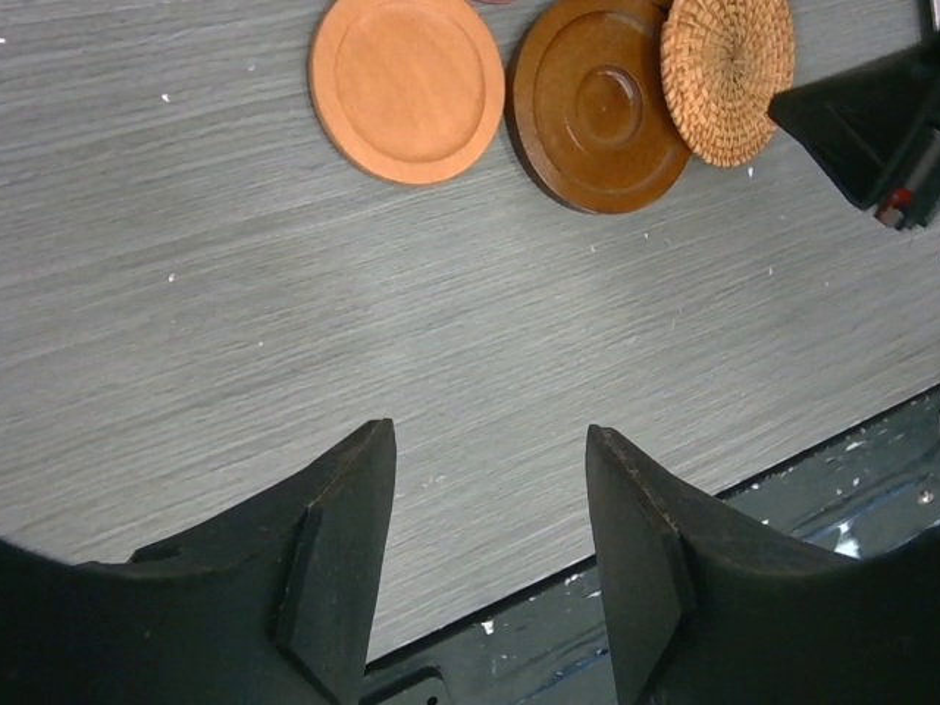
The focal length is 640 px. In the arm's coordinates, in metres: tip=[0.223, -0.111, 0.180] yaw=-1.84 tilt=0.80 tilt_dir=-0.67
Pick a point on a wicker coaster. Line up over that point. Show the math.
Wicker coaster: at (726, 44)
Going straight down, the gripper lands at: (361, 344)
Error right in the image ≈ 0.192 m
Error up in the image ≈ 0.153 m
Image right, in the arm's axes = (cos(yaw), sin(yaw)) = (cos(-1.84), sin(-1.84)) = (-0.266, -0.964)
Image up, in the arm's axes = (-sin(yaw), cos(yaw)) = (0.964, -0.266)
Move = error right × image right + error up × image up = 0.192 × (-0.266, -0.964) + 0.153 × (0.964, -0.266) = (0.096, -0.226) m
Goal = tip + move = (0.223, -0.111) + (0.096, -0.226) = (0.319, -0.337) m
Length of the move = √(0.096² + (-0.226)²) = 0.246 m
Lined up already (within 0.02 m)? 0.246 ≥ 0.02, so no
